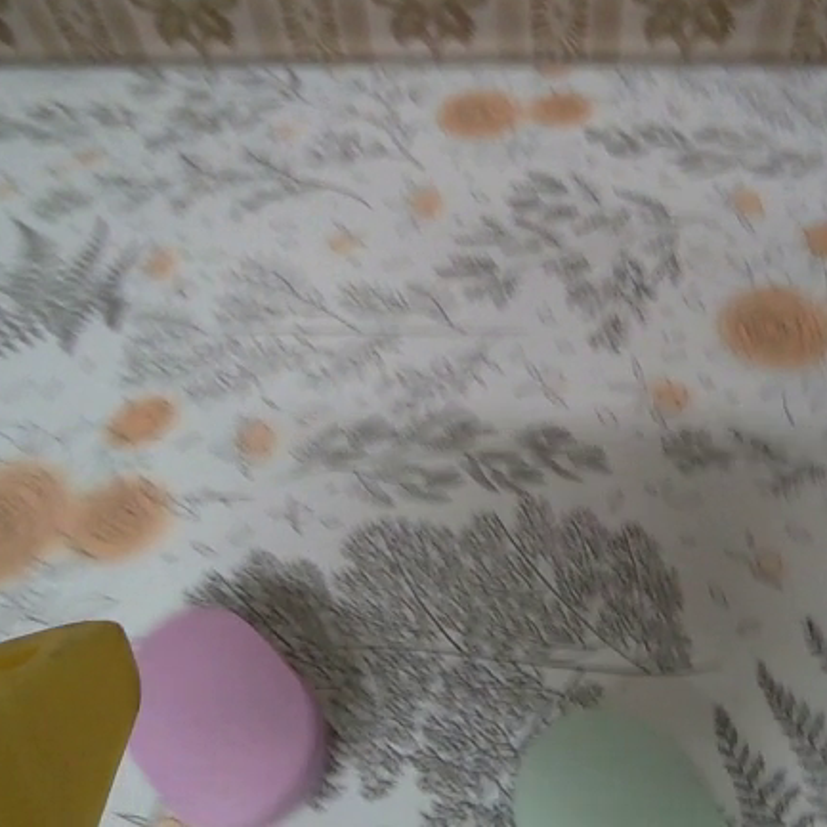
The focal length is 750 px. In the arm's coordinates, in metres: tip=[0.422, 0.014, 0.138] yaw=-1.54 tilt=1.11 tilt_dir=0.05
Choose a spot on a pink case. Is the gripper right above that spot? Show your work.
Pink case: at (228, 715)
Going straight down, the gripper lands at: (528, 789)
Error right in the picture: about -0.075 m
Error up in the picture: about 0.018 m
Picture right, in the arm's axes = (cos(yaw), sin(yaw)) = (cos(-1.54), sin(-1.54)) = (0.031, -1.000)
Picture up, in the arm's axes = (-sin(yaw), cos(yaw)) = (1.000, 0.031)
Move = error right * picture right + error up * picture up = -0.075 * (0.031, -1.000) + 0.018 * (1.000, 0.031) = (0.016, 0.076) m
Target = tip + move = (0.422, 0.014) + (0.016, 0.076) = (0.438, 0.090) m
Length of the move = sqrt(0.016^2 + 0.076^2) = 0.078 m
Lined up (within 0.02 m)? 0.078 >= 0.02, so no
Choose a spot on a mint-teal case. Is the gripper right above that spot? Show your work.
Mint-teal case: at (619, 772)
Going straight down, the gripper lands at: (528, 789)
Error right in the picture: about 0.021 m
Error up in the picture: about 0.002 m
Picture right, in the arm's axes = (cos(yaw), sin(yaw)) = (cos(-1.54), sin(-1.54)) = (0.031, -1.000)
Picture up, in the arm's axes = (-sin(yaw), cos(yaw)) = (1.000, 0.031)
Move = error right * picture right + error up * picture up = 0.021 * (0.031, -1.000) + 0.002 * (1.000, 0.031) = (0.003, -0.021) m
Target = tip + move = (0.422, 0.014) + (0.003, -0.021) = (0.425, -0.007) m
Length of the move = sqrt(0.003^2 + (-0.021)^2) = 0.021 m
Lined up (within 0.02 m)? 0.021 >= 0.02, so no
